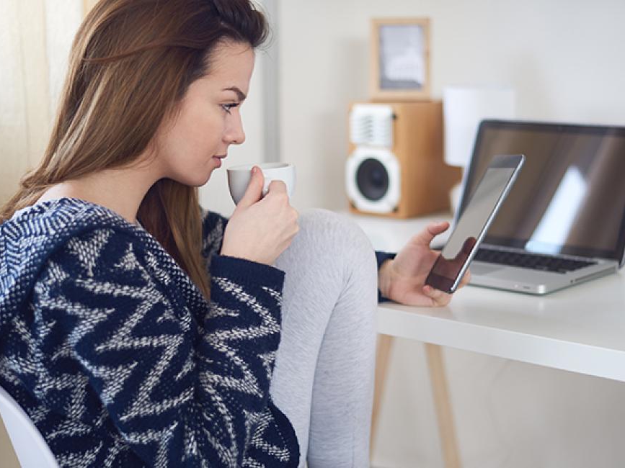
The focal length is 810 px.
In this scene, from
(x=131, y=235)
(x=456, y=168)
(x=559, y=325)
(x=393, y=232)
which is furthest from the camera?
(x=456, y=168)

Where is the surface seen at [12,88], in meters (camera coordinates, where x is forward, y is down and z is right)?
(1.16, -0.21, -0.43)

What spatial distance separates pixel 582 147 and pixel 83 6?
2.75 ft

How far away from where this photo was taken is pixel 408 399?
208 cm

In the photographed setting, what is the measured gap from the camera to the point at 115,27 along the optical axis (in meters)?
0.86

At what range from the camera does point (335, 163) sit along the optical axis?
2118mm

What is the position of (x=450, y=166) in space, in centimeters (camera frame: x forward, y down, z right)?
(186, -16, 32)

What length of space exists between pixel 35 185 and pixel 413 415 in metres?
1.41

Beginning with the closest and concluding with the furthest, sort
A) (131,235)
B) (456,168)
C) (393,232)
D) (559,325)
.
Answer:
(131,235)
(559,325)
(393,232)
(456,168)

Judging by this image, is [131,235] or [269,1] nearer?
[131,235]

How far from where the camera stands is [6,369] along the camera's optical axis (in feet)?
2.52

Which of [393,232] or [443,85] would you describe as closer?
[393,232]

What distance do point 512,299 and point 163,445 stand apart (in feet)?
1.77

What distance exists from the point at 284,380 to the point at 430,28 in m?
1.20

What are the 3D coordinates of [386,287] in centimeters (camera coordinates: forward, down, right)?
(111, 7, 10)

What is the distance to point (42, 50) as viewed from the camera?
1196 mm

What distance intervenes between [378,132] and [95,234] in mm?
1059

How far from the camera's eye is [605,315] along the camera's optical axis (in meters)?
1.02

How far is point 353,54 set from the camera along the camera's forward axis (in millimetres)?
2063

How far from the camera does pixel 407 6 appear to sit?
1.97 m

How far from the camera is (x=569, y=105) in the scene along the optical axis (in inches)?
69.6

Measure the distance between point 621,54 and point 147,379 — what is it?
1343 millimetres
